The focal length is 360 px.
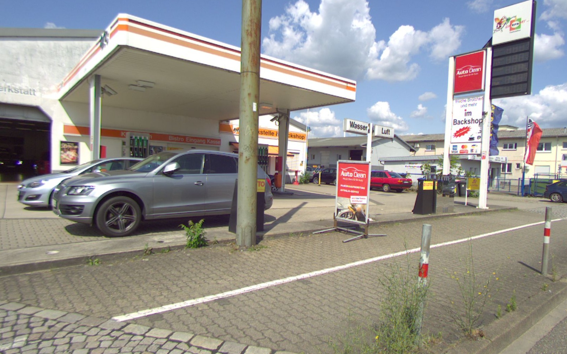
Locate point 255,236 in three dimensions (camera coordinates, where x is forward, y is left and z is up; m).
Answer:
(6.38, 0.50, -1.02)

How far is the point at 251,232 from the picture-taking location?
19.2ft

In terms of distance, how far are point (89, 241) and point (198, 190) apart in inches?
92.2

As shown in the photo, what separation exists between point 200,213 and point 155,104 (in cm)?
1342

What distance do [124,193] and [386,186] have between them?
2012 centimetres

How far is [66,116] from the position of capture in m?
19.1

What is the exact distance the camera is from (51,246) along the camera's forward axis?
5145 millimetres

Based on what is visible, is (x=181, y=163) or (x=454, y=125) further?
(x=454, y=125)

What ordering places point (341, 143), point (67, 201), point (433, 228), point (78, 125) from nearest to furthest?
point (67, 201), point (433, 228), point (78, 125), point (341, 143)

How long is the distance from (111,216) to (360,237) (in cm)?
467

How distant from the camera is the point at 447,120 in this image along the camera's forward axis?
47.6ft

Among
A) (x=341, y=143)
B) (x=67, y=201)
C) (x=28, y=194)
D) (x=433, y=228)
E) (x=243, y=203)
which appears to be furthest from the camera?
(x=341, y=143)

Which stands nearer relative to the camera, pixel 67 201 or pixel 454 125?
pixel 67 201

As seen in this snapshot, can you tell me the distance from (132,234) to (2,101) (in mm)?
15636

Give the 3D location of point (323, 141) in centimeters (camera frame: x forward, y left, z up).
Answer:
(6234, -706, 604)

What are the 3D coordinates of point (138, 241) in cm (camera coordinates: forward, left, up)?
(553, 222, -96)

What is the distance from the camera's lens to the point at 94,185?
20.3 feet

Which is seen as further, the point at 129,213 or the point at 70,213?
the point at 129,213

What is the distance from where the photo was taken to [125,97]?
685 inches

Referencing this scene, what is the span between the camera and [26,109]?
18493 mm

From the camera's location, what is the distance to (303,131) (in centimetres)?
2905

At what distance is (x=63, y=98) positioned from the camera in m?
18.8

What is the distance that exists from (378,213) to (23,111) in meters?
18.2
